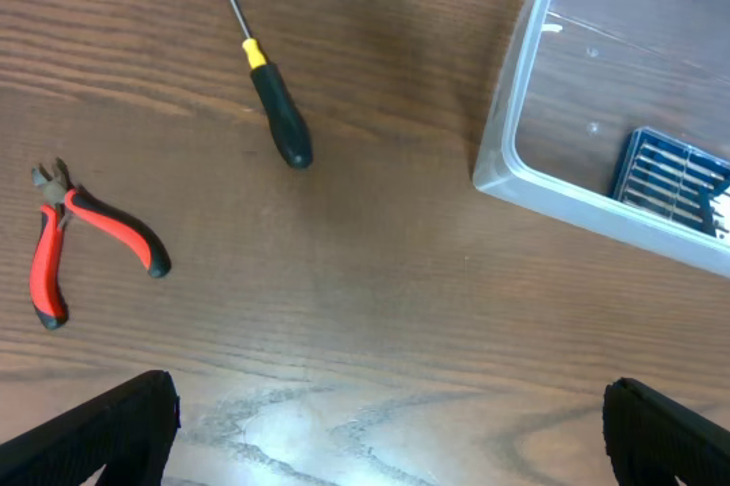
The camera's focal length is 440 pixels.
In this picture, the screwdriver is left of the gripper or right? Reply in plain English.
From the hand's current position, the screwdriver is to the left.
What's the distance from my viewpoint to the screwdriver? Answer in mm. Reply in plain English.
The camera is separated from the screwdriver by 307 mm.
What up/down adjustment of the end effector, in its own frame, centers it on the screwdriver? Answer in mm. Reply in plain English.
The gripper's vertical error to the screwdriver, expressed in its own frame, is 11 mm up.
